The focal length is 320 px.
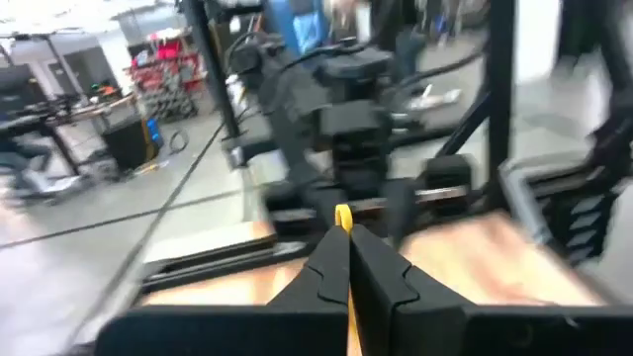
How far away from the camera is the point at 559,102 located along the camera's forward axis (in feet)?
10.00

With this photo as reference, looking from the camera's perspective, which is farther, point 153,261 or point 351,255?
point 153,261

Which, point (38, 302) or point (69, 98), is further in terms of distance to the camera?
point (69, 98)

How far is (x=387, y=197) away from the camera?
0.27 metres

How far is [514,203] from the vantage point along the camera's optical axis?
569mm

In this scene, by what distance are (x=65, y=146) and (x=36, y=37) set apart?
1501mm

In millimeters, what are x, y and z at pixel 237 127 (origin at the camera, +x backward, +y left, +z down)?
(-986, 250, -167)

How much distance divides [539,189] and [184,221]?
2599mm

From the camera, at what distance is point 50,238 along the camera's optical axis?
289.6 cm

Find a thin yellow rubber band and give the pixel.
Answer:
[342, 218]

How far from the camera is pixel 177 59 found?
5123 millimetres

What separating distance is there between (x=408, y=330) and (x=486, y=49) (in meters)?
0.56

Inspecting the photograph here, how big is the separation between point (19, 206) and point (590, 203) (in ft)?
17.23

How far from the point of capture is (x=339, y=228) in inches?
4.05

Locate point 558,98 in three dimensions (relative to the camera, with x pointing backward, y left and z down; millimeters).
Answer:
(-3126, -2360, -817)

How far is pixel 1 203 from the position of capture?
371.1 centimetres

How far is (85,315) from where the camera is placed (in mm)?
1874

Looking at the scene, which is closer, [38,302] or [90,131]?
[38,302]
